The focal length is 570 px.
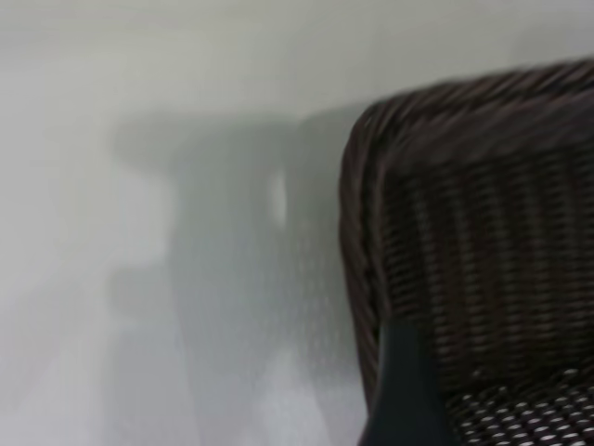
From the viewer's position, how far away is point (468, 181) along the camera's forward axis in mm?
320

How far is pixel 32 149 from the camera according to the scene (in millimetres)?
293

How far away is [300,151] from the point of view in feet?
1.038

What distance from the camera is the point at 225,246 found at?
1.027 feet

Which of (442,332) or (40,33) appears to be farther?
(442,332)

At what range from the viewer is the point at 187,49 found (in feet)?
0.990

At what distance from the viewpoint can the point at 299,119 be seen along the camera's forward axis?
31.5 cm

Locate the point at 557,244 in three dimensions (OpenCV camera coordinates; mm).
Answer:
(147, 9, 331)

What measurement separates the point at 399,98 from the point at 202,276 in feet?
0.502

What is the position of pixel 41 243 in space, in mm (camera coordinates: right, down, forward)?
(-136, 7, 297)

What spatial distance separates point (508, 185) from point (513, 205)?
1.2cm

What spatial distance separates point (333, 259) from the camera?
1.063 ft

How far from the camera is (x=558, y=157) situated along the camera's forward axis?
32.6cm

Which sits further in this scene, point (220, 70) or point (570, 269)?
point (570, 269)

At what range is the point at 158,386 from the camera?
0.311 m

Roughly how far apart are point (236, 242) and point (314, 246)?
0.044m

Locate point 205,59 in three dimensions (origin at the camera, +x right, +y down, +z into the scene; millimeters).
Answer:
(-52, -91, 304)

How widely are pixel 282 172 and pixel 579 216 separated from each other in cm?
17.3

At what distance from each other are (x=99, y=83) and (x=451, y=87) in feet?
0.594

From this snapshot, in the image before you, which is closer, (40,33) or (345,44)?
(40,33)

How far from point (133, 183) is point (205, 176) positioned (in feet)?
0.124
